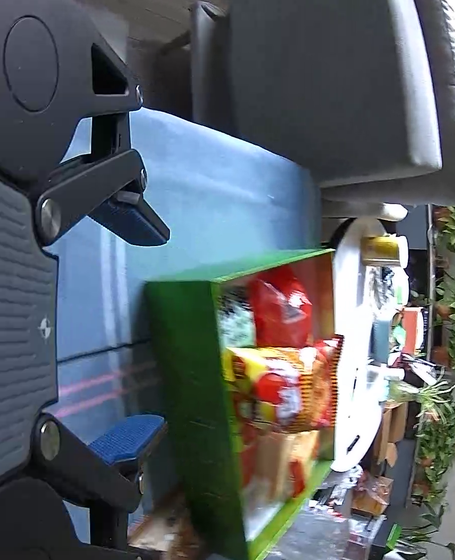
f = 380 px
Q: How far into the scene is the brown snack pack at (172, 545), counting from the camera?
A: 26.3 cm.
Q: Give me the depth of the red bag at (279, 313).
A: 32.3 cm.
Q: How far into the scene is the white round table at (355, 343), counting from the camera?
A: 94.0 cm.
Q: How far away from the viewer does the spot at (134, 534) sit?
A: 24.6 cm.
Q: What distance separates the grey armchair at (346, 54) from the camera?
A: 47.8 cm.
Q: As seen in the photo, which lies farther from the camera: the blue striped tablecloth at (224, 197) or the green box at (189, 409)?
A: The blue striped tablecloth.
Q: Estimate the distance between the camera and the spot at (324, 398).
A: 32.8 cm.
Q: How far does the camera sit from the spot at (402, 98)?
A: 41.4 cm.
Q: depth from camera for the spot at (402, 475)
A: 227.1 cm.
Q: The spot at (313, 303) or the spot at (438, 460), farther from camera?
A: The spot at (438, 460).
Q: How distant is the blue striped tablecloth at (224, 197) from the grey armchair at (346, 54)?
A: 34.1 cm.
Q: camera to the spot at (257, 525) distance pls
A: 32.5 cm.
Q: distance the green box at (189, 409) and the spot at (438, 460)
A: 265.6 cm.
